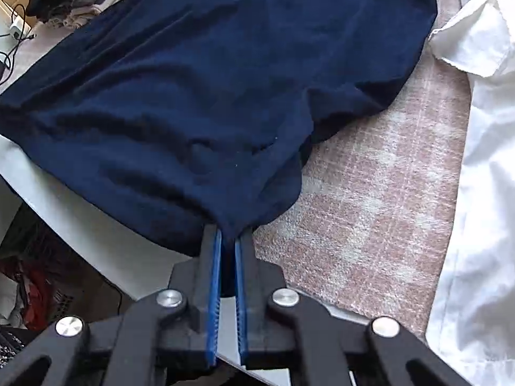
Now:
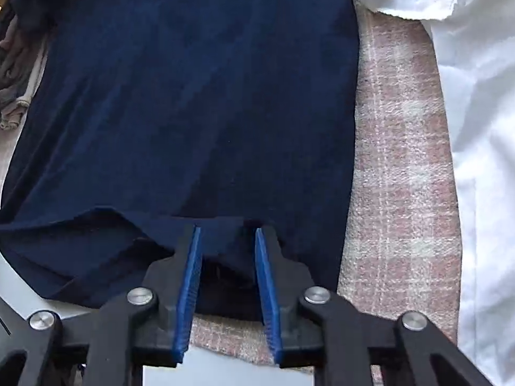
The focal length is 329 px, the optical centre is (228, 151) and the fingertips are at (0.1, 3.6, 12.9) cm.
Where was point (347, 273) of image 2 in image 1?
[365, 222]
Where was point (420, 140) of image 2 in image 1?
[442, 151]
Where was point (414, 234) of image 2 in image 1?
[421, 210]
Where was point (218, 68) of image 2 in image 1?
[300, 52]
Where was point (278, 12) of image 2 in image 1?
[367, 30]
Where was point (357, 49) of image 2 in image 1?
[415, 76]
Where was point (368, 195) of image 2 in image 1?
[397, 173]
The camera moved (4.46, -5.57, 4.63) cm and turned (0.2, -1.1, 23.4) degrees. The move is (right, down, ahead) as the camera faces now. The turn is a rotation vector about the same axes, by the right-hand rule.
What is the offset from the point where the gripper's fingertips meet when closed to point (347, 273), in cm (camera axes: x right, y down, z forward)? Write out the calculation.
In image 1: (365, 222)
Lens distortion: too large to triangulate
Depth by eye ≈ 15.1 cm
Right of the camera ≈ 6.0 cm
Down from the camera ≈ 6.2 cm
From the fingertips = (right, down, depth) − fingertips = (6.0, 6.2, 15.1) − (0.1, 3.6, 12.9) = (5.9, 2.6, 2.2) cm
Would the fingertips close on that exact spot? no
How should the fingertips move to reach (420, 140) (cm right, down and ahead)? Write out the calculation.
In image 1: (442, 151)
Lens distortion: too large to triangulate
Depth by eye ≈ 15.1 cm
Right of the camera ≈ 10.1 cm
Down from the camera ≈ -0.6 cm
From the fingertips = (right, down, depth) − fingertips = (10.1, -0.6, 15.1) − (0.1, 3.6, 12.9) = (10.0, -4.2, 2.2) cm
Would the fingertips close on that exact spot? no
